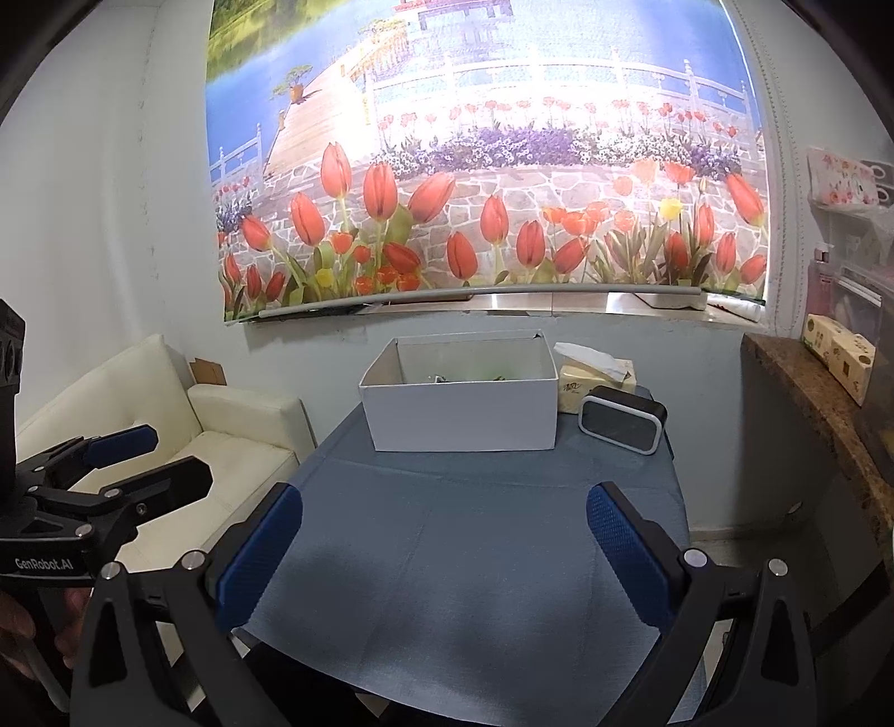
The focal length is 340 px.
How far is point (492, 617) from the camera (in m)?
0.28
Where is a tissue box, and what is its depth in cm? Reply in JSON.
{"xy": [579, 379], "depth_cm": 53.4}
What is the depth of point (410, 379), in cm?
70.8
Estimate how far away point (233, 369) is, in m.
1.11
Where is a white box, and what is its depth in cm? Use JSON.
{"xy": [473, 412], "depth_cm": 48.3}
